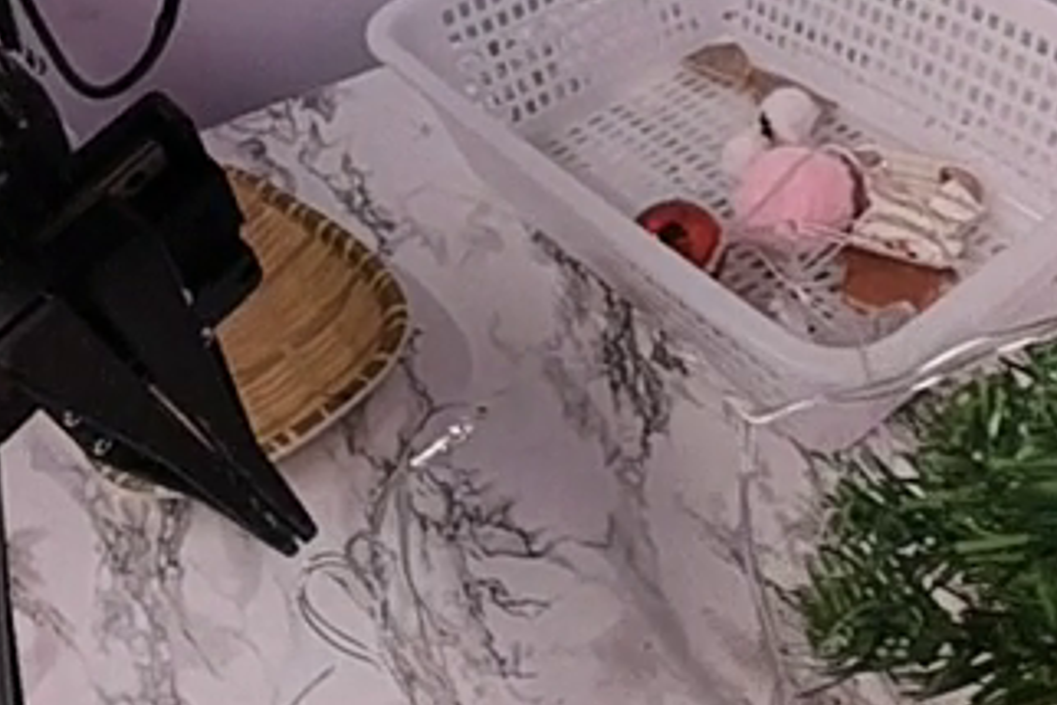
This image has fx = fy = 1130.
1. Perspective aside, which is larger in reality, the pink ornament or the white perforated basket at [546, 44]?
white perforated basket
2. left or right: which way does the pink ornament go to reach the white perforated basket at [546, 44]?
left
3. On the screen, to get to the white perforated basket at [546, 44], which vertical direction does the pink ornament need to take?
up
